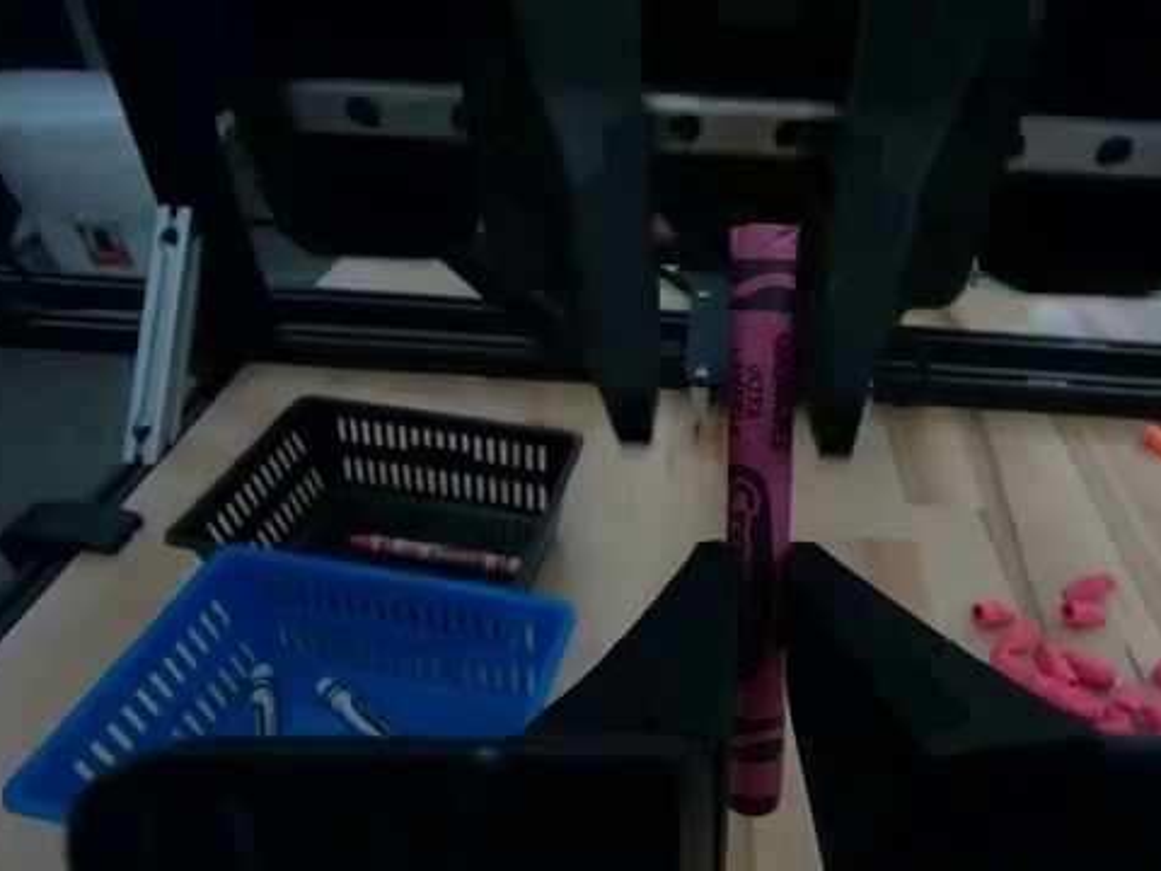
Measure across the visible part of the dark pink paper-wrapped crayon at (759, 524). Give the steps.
Physical size ≈ 7.8 cm
Edge pixels: (757, 814), (763, 223)
Size in the image = √((763 - 757)² + (814 - 223)²) = 591 px
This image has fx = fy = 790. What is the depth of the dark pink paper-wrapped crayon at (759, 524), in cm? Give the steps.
Depth = focal length × physical size / size in the image = 790 × 7.8 / 591 = 10.4 cm
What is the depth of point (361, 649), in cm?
33.4
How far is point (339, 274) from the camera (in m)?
0.623
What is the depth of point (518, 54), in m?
0.119
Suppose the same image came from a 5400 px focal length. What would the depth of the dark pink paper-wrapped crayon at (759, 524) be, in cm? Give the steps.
Depth = focal length × physical size / size in the image = 5400 × 7.8 / 591 = 71.3 cm
